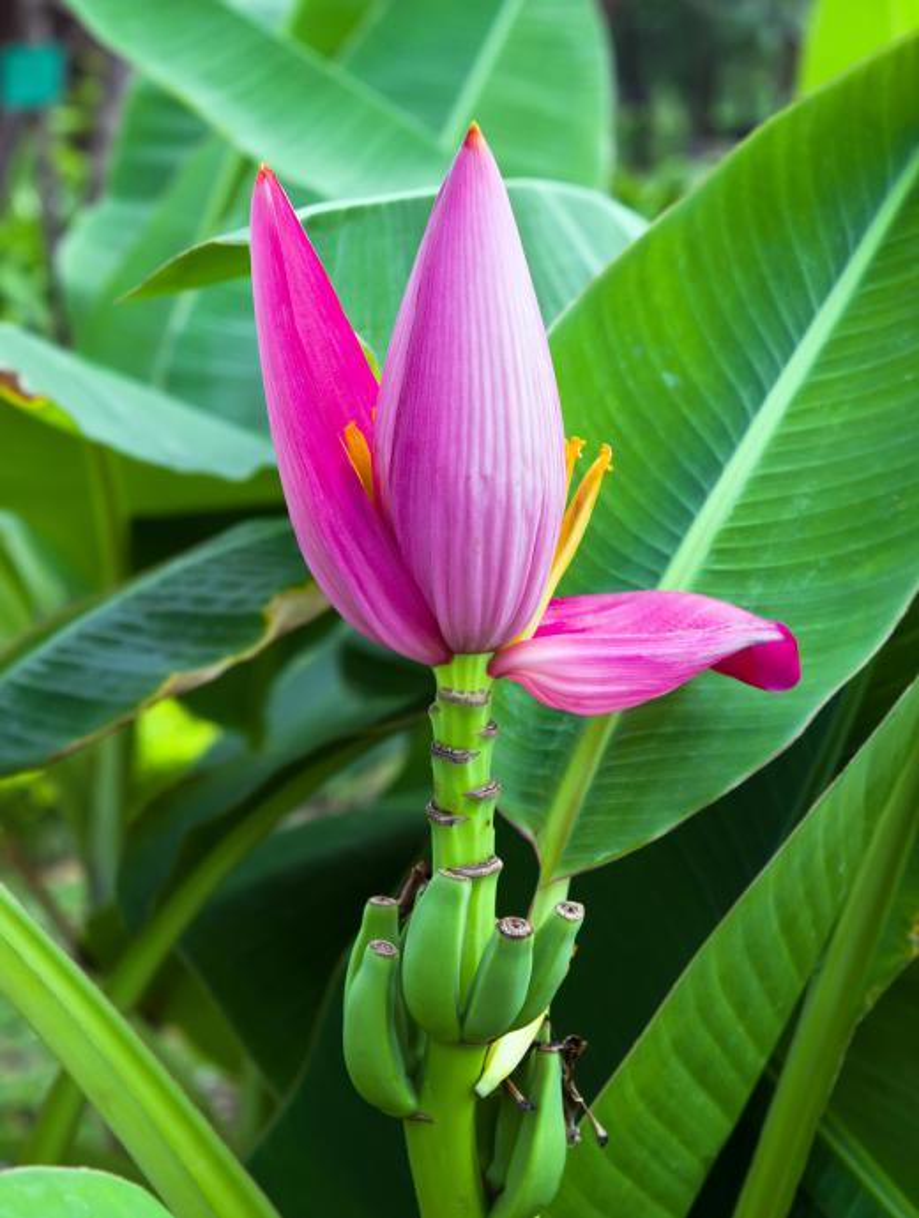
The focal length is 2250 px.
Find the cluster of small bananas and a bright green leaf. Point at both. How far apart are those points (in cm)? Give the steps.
Cluster of small bananas: at (462, 1015), depth ≈ 65.5 cm
Bright green leaf: at (396, 237), depth ≈ 87.1 cm
Offset across the image ≈ 26.3 cm
Depth offset = 87.1 − 65.5 = 21.6 cm
Straight-line distance = √(offset across the image² + depth offset²) = √(26.3² + 21.6²) = 34.0 cm
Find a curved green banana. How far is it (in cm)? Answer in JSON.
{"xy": [377, 1033], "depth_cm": 66.0}
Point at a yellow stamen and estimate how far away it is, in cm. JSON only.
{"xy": [573, 524], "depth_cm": 69.2}
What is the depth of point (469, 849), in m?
0.661
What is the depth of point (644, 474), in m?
0.847
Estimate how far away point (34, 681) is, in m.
0.936
